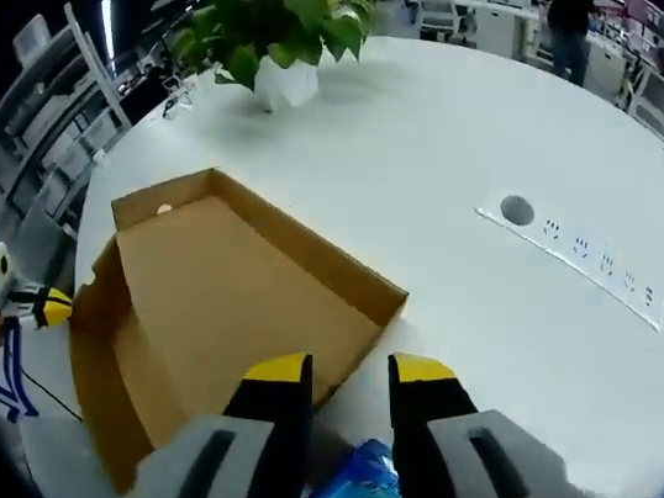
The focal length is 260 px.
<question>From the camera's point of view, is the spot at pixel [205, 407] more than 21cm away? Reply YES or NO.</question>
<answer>NO.</answer>
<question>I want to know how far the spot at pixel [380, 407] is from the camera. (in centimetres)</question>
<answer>17.0cm.</answer>
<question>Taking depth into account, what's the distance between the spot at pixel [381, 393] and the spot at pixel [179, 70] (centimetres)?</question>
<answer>641.3cm.</answer>
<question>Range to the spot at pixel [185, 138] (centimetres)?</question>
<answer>54.8cm.</answer>
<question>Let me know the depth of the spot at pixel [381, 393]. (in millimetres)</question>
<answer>175mm.</answer>
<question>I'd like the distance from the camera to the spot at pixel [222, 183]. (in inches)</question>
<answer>12.0in.</answer>
